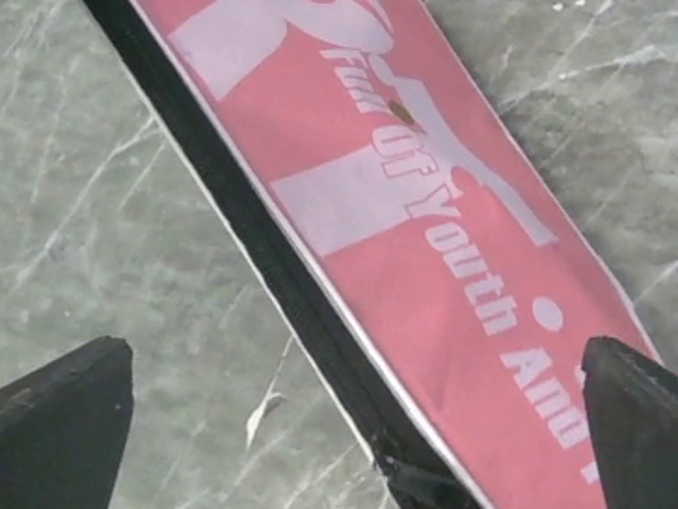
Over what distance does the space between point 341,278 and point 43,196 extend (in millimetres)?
352

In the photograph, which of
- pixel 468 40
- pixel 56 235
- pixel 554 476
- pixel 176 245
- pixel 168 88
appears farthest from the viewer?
pixel 56 235

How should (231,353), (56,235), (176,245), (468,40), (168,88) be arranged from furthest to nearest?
(56,235)
(176,245)
(231,353)
(468,40)
(168,88)

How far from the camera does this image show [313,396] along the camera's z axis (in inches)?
16.00

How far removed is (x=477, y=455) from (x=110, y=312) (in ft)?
1.039

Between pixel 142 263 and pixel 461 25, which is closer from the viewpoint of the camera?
pixel 461 25

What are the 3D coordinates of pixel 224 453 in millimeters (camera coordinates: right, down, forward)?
(-59, 103, 424)

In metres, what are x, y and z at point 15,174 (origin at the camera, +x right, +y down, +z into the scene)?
(-0.209, -0.052, 0.533)

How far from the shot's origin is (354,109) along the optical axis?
0.263 meters

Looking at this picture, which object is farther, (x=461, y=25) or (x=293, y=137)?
(x=461, y=25)

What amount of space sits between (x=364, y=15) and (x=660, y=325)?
178 mm

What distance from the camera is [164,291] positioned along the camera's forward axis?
1.512ft

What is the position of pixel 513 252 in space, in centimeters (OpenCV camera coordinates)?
(5.8, -0.1, 26.5)

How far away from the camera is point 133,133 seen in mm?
493

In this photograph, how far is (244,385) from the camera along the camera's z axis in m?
0.426

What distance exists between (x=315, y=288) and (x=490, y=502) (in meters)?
0.071

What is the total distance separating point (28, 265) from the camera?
1.682 feet

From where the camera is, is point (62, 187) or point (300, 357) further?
point (62, 187)

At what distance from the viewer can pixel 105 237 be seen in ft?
1.603

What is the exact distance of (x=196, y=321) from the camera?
447mm

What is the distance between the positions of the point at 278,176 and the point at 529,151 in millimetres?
182

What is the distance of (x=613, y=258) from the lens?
35.1cm

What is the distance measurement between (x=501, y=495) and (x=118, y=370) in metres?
0.108
